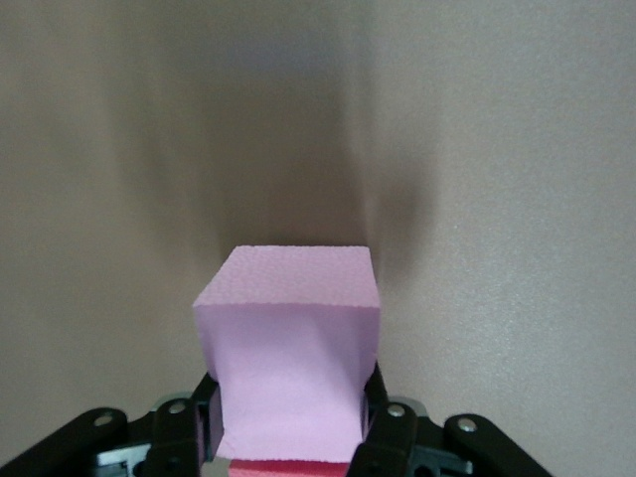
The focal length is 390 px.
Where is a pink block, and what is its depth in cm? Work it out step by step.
Pixel: (288, 315)
Edges: (204, 354), (376, 354)
Apparent size = 376 - 204 = 172 px
Actual size ≈ 5.7 cm
Distance = focal length * actual size / apparent size = 390 * 5.7 / 172 = 12.9 cm
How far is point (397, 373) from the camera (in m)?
0.19
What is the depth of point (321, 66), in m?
0.15
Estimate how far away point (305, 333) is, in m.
0.12
